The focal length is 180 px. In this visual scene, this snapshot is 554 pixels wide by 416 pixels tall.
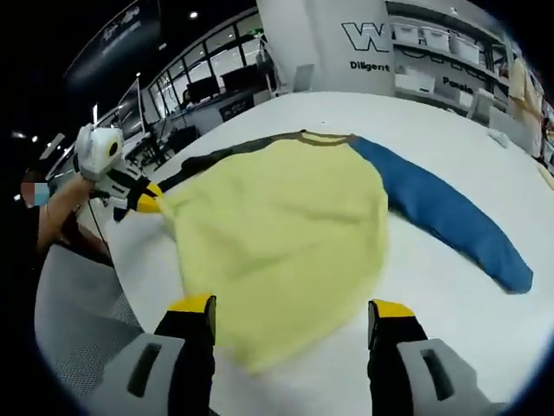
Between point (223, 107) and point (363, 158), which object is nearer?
point (363, 158)

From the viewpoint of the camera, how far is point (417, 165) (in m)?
0.259

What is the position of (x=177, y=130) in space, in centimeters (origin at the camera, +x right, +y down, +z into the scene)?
(-165.3, -131.6, 220.3)

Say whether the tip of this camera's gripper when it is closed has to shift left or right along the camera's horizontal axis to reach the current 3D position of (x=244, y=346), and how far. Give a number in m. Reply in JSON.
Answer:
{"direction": "left", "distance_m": 0.049}

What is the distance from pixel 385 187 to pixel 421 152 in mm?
186

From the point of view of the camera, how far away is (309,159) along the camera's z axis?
0.322 metres

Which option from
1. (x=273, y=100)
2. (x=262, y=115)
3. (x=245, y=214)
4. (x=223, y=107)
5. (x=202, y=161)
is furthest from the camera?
(x=223, y=107)

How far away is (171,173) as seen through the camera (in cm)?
44.3

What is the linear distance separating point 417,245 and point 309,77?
2.168 m

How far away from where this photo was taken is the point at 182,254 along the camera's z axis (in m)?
0.213

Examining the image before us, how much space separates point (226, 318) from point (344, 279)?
0.395ft

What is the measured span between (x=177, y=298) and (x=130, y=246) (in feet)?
0.665

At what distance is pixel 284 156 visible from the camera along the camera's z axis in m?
0.344

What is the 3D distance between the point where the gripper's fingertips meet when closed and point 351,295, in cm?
5.4

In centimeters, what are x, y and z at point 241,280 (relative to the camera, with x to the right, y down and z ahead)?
(-4.6, 6.7, 18.0)

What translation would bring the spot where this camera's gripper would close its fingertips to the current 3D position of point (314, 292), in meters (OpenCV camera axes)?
(0.015, 0.015, 0.030)

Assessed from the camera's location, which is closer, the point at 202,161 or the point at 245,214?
the point at 245,214

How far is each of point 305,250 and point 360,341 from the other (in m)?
0.109

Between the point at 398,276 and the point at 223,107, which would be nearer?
the point at 398,276

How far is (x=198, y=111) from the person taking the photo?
184.1 centimetres

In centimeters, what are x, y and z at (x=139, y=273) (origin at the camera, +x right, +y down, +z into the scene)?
(-23.3, 9.0, 21.1)

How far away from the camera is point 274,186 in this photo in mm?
280

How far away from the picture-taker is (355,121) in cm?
44.3

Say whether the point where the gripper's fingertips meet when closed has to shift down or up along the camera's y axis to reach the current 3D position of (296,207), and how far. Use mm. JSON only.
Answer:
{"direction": "up", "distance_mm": 67}

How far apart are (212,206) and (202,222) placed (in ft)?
0.115

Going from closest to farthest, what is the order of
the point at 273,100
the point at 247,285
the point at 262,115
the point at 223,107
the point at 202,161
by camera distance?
the point at 247,285
the point at 202,161
the point at 262,115
the point at 273,100
the point at 223,107

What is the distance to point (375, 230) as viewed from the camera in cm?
18.6
